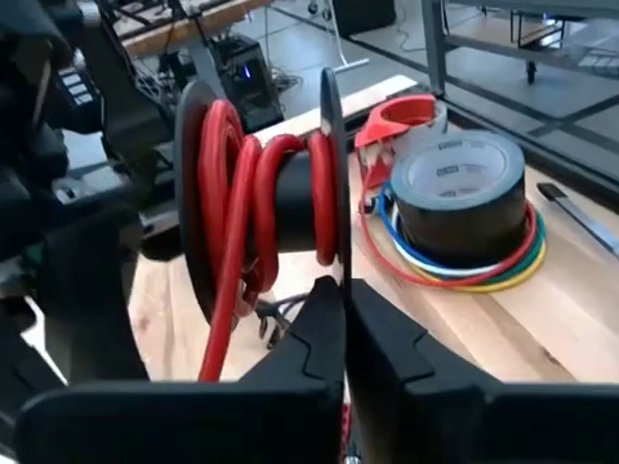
Prompt: Jaw opening for the grey tape roll at x=457, y=181? Use a full sentence.
Response: The true width of the grey tape roll at x=457, y=181 is 9.6 cm.

Prompt: How far apart, point to point, are the small black spool at x=294, y=192 and the grey tape roll at x=457, y=181? Use a full sentence.
Response: Going straight from the small black spool at x=294, y=192 to the grey tape roll at x=457, y=181 covers 28.3 cm.

Prompt: Distance of the grey tape roll at x=457, y=181 from the lens? Use a full sentence.
Response: In camera coordinates, the grey tape roll at x=457, y=181 has a depth of 35.1 cm.

